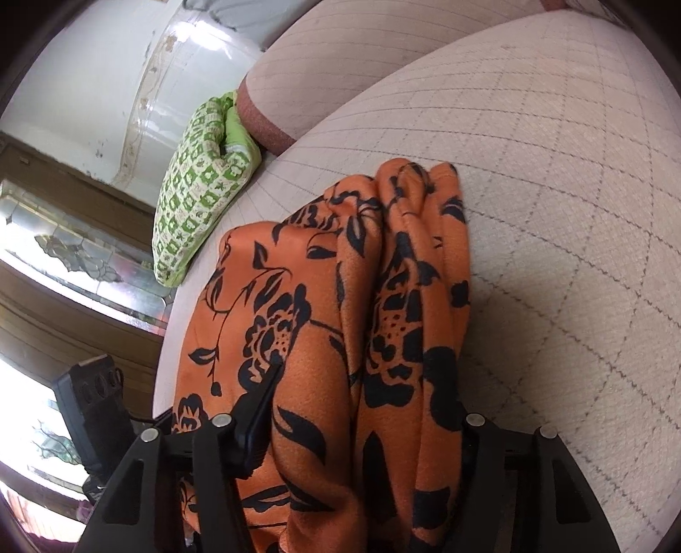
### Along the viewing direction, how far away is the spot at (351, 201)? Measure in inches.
5.2 inches

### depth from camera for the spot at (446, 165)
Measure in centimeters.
14.1 centimeters

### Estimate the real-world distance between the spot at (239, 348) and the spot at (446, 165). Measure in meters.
0.171 meters

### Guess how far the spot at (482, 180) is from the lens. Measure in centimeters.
13.2 centimeters

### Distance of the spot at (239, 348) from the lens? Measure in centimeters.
14.6 centimeters

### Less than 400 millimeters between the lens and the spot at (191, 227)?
No

